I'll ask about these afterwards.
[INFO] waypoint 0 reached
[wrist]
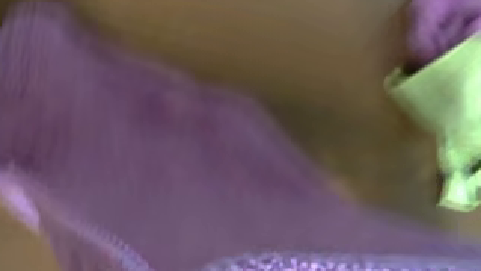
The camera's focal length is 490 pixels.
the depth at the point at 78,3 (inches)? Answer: 10.5 inches
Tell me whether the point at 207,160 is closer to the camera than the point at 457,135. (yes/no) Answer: yes
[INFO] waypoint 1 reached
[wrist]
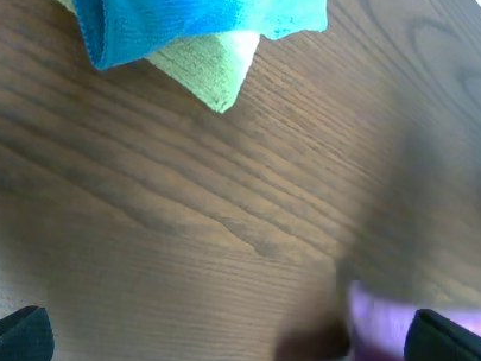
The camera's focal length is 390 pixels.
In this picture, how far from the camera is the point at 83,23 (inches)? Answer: 5.9 inches
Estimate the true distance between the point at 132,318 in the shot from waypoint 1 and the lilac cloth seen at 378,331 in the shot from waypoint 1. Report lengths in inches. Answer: 9.0 inches
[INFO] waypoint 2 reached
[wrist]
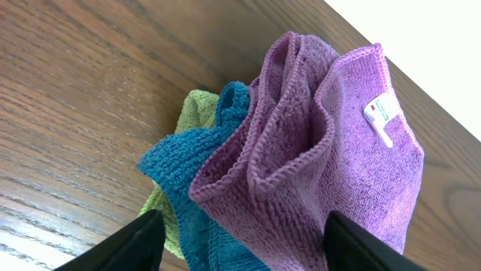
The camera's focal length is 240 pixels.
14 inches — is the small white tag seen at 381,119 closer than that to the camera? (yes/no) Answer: yes
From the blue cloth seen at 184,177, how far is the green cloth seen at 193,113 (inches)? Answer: 2.6 inches
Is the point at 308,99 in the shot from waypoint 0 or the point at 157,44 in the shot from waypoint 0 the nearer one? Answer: the point at 157,44 in the shot from waypoint 0
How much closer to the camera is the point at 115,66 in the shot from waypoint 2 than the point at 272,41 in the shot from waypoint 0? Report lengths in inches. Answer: 8.2 inches
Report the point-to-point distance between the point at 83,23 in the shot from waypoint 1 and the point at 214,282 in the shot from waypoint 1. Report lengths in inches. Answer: 6.4 inches
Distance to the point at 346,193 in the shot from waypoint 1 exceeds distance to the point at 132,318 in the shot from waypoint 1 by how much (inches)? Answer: 4.4 inches
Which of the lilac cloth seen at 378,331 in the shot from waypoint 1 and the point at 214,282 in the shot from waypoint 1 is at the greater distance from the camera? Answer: the lilac cloth seen at 378,331 in the shot from waypoint 1
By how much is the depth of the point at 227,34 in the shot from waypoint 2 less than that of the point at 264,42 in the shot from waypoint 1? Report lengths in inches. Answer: 2.7 inches
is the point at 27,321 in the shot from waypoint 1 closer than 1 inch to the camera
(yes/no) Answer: no
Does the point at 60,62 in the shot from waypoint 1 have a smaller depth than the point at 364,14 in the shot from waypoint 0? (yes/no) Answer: yes
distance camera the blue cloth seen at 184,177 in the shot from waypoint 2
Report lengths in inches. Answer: 4.2 inches
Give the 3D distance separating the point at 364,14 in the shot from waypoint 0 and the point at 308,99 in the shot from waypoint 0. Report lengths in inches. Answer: 4.9 inches
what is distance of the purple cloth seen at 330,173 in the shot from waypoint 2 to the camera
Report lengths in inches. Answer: 4.9 inches
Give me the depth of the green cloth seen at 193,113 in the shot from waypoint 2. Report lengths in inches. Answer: 6.5 inches
